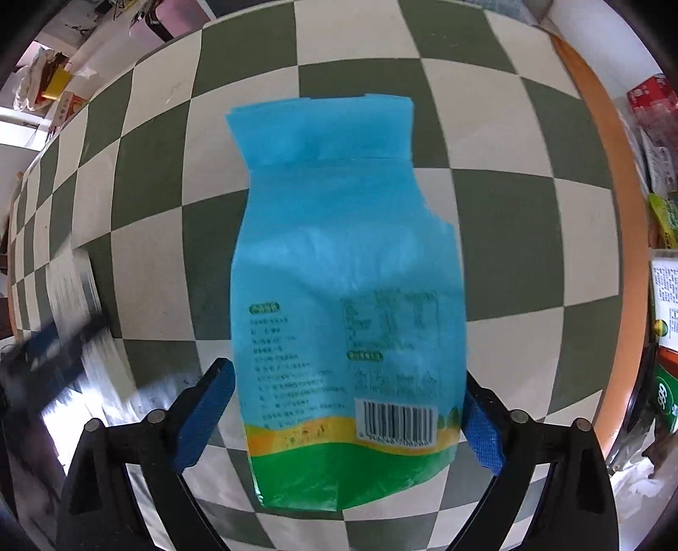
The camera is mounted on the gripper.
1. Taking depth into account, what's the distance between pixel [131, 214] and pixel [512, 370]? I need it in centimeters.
approximately 31.2 cm
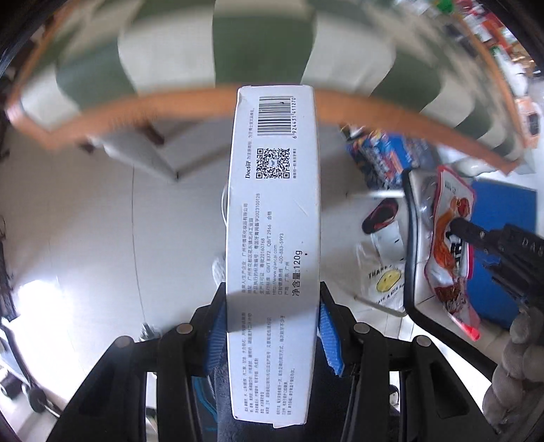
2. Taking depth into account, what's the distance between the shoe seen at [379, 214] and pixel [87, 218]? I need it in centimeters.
approximately 130.4 cm
